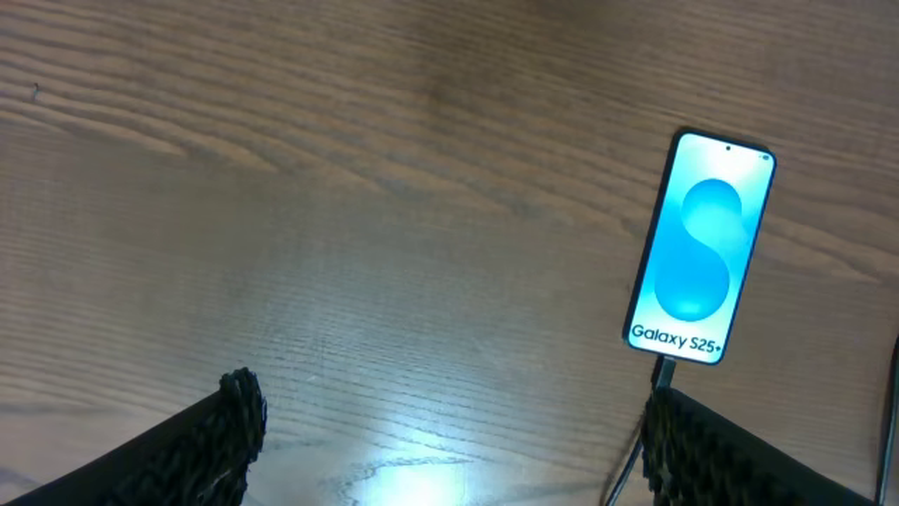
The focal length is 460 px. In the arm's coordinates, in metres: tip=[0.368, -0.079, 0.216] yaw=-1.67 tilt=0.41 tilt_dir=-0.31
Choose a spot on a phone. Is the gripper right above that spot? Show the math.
Phone: pixel (719, 167)
Going straight down, the gripper lands at: (422, 284)
Error right in the image ≈ 0.206 m
Error up in the image ≈ 0.083 m
Image right, in the arm's axes = (cos(yaw), sin(yaw)) = (cos(-1.67), sin(-1.67)) = (-0.099, -0.995)
Image up, in the arm's axes = (-sin(yaw), cos(yaw)) = (0.995, -0.099)
Move = error right · image right + error up · image up = 0.206 · (-0.099, -0.995) + 0.083 · (0.995, -0.099) = (0.062, -0.213) m
Goal = tip + move = (0.368, -0.079) + (0.062, -0.213) = (0.430, -0.292) m
Distance to move = √(0.062² + (-0.213)²) = 0.222 m
Lined up (within 0.02 m)? 0.222 ≥ 0.02, so no
